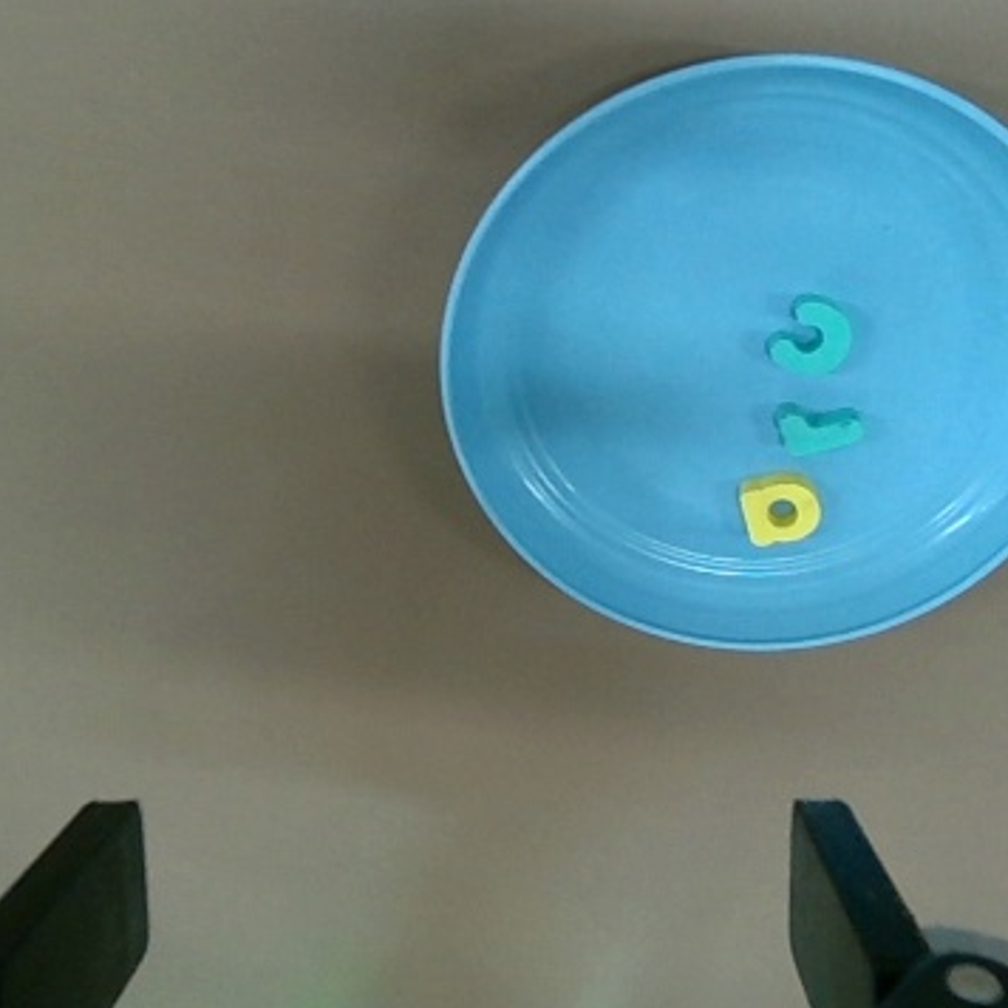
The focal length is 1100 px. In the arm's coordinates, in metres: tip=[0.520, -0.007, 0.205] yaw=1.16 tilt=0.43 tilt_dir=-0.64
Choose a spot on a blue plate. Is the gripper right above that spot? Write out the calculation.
Blue plate: pixel (635, 267)
Spot straight below the gripper: (571, 290)
Offset right in the picture ≈ 0.020 m
Offset up in the picture ≈ 0.007 m
Picture right, in the arm's axes = (cos(yaw), sin(yaw)) = (cos(1.16), sin(1.16)) = (0.399, 0.917)
Picture up, in the arm's axes = (-sin(yaw), cos(yaw)) = (-0.917, 0.399)
Move = offset right * picture right + offset up * picture up = 0.020 * (0.399, 0.917) + 0.007 * (-0.917, 0.399) = (0.002, 0.021) m
Target = tip + move = (0.520, -0.007) + (0.002, 0.021) = (0.522, 0.014) m
Distance to move = sqrt(0.002^2 + 0.021^2) = 0.021 m
Lined up (within 0.02 m)? 0.021 >= 0.02, so no
